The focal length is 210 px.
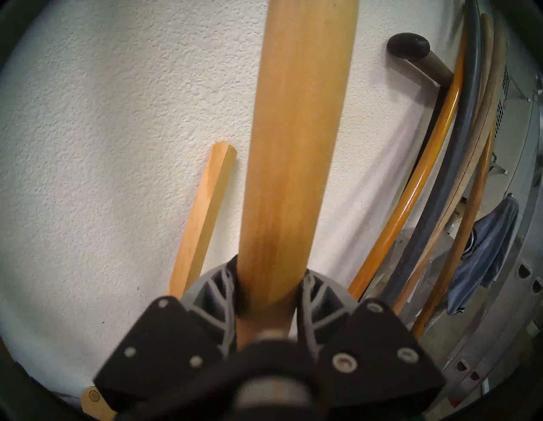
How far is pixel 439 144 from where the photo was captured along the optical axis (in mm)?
274

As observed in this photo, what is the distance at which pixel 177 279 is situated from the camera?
0.186 metres

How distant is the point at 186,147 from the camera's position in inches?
7.72

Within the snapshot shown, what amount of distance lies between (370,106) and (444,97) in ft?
0.572

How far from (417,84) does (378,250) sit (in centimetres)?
30.0

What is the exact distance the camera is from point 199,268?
19.7cm

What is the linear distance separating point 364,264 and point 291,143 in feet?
0.971

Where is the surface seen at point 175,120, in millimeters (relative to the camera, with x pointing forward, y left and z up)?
(179, 86, 81)

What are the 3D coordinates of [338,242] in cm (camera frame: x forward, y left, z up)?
(44.8, -15.1, -7.2)

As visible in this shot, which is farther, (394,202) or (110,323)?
(394,202)

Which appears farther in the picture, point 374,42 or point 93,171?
point 374,42

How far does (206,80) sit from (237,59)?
36 millimetres

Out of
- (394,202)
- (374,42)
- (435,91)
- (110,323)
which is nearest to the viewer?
(374,42)

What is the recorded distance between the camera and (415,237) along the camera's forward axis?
1.149ft

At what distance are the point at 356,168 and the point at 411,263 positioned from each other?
20.5 centimetres

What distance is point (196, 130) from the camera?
19.3 centimetres

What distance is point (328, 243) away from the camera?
16.75 inches

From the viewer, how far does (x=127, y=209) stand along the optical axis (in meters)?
0.196

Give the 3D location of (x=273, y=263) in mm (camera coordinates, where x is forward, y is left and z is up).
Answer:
(81, -1, -21)

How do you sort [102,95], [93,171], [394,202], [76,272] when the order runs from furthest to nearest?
1. [394,202]
2. [76,272]
3. [93,171]
4. [102,95]

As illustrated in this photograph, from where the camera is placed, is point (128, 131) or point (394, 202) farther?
point (394, 202)

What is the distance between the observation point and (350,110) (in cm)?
27.4

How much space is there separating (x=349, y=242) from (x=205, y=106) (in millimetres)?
418
